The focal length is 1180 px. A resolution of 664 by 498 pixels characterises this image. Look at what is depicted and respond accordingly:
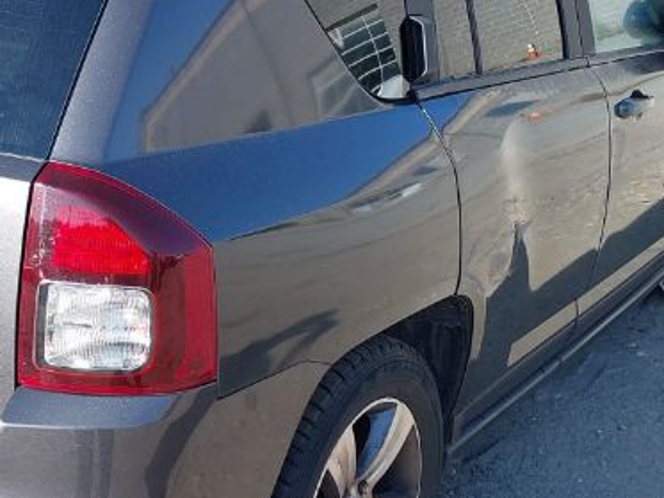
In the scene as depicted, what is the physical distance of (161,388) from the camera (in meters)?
2.04

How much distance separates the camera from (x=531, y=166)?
10.5ft

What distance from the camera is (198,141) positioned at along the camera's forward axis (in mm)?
2154

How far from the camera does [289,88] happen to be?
2.39 meters

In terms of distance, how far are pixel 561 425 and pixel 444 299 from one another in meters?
1.45

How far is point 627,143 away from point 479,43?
90cm

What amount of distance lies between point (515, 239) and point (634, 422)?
1.31 metres

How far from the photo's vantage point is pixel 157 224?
6.61 ft

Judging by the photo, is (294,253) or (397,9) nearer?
(294,253)

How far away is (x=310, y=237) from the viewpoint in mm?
2329

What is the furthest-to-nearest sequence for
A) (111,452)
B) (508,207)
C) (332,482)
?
(508,207) > (332,482) > (111,452)

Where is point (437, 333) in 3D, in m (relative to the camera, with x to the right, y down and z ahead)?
(0.26, 0.21, 3.02)

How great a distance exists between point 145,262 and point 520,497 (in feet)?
6.64

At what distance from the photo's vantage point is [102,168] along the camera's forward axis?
1998mm

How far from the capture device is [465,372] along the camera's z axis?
3084 millimetres

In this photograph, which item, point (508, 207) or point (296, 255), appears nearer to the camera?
point (296, 255)

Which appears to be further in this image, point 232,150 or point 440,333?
point 440,333

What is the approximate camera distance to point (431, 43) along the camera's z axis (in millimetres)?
2874

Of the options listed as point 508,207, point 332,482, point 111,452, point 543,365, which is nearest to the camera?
point 111,452

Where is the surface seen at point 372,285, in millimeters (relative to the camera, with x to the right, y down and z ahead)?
(83, 76, 2515)

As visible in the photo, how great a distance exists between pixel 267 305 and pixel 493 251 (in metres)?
0.98

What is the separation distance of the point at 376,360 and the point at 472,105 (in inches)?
29.7

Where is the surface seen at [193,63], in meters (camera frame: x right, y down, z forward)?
(-0.26, -0.35, 2.17)
